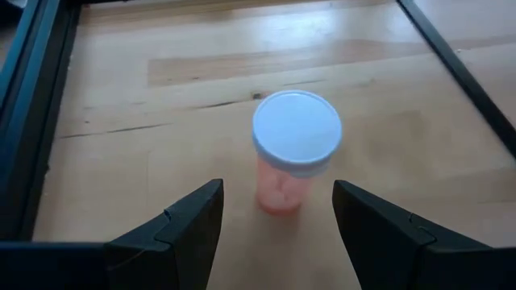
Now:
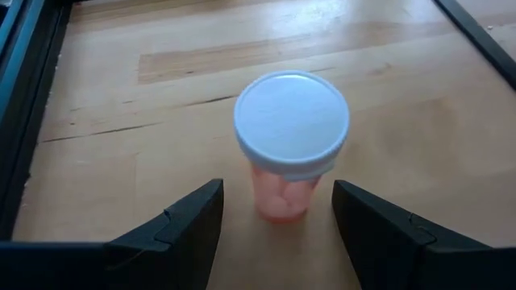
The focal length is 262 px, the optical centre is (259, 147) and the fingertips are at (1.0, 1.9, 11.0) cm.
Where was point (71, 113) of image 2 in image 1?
[84, 112]
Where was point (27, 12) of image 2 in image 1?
[42, 14]
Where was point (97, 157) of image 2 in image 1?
[111, 153]
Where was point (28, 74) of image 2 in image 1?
[46, 75]
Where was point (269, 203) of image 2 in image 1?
[270, 196]
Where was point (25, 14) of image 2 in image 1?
[40, 16]
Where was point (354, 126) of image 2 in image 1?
[345, 134]
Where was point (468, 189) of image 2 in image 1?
[435, 188]
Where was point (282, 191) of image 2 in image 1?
[281, 186]
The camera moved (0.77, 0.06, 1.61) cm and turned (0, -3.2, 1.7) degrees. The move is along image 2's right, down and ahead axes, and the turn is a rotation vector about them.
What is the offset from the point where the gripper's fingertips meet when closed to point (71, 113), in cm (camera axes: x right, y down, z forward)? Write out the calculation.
In image 1: (84, 112)
Lens distortion: small
With the camera's turn undone = (84, 112) rotated by (0, 3.2, -1.7) degrees = (104, 118)
Disparity in x = 104 - 71 = 33 px
Pixels from centre = 104 - 259 = -155 px
Depth = (focal length * move right - pixels from centre * move ahead) / disparity = (262 * 0.77 - (-155) * 1.61) / 33 = (201.74 - (-249.55)) / 33 = 451.29 / 33 = 13.7 cm
Right of the camera: about -10.0 cm
Down from the camera: about -1.8 cm
Offset = (right, down, depth) - fingertips = (-10.0, -1.8, 13.7) - (1.0, 1.9, 11.0) = (-11.0, -3.7, 2.7) cm
Would closing now pinch that exact spot? no
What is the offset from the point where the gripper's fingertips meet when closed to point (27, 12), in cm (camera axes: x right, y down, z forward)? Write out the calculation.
In image 1: (42, 14)
Lens distortion: small
With the camera's turn undone = (42, 14) rotated by (0, 3.2, -1.7) degrees = (62, 26)
Disparity in x = 62 - 27 = 35 px
Pixels from centre = 62 - 259 = -197 px
Depth = (focal length * move right - pixels from centre * move ahead) / disparity = (262 * 0.77 - (-197) * 1.61) / 35 = (201.74 - (-317.17)) / 35 = 518.91 / 35 = 14.8 cm
Right of the camera: about -13.3 cm
Down from the camera: about -7.7 cm
Offset = (right, down, depth) - fingertips = (-13.3, -7.7, 14.8) - (1.0, 1.9, 11.0) = (-14.3, -9.6, 3.8) cm
Would closing now pinch that exact spot? no
